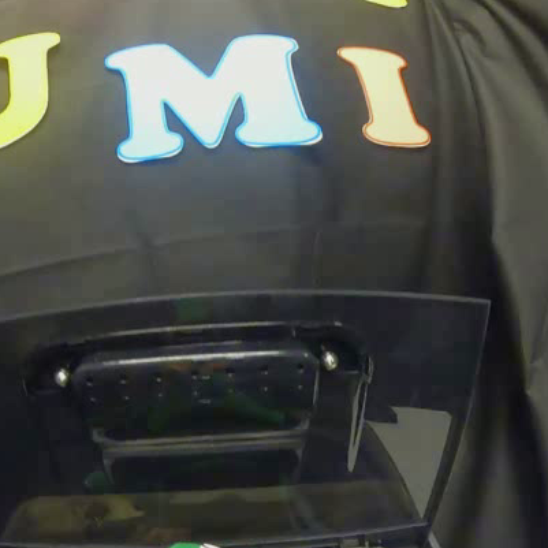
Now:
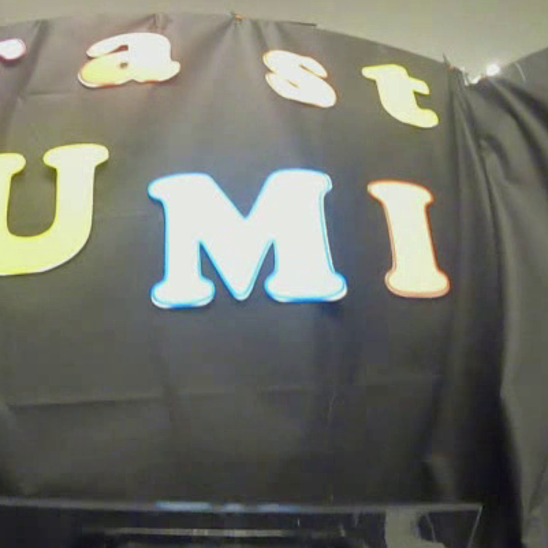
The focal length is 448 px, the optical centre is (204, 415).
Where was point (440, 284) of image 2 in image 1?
[421, 137]
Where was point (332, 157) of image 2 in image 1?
[297, 26]
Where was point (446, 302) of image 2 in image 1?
[428, 153]
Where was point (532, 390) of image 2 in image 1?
[524, 240]
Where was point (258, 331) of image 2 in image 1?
[232, 176]
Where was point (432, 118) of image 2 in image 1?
[400, 0]
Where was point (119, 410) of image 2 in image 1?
[96, 271]
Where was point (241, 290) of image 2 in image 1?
[211, 139]
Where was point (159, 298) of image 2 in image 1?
[125, 154]
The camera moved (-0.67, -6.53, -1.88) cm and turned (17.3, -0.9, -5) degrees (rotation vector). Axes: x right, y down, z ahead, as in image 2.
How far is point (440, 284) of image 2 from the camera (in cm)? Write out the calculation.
Same point in image 1: (421, 137)
Lens distortion: too large to triangulate
Depth by eye ≈ 81.4 cm
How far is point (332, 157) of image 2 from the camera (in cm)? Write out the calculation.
Same point in image 1: (297, 26)
Lens distortion: too large to triangulate
Depth by eye ≈ 76.5 cm
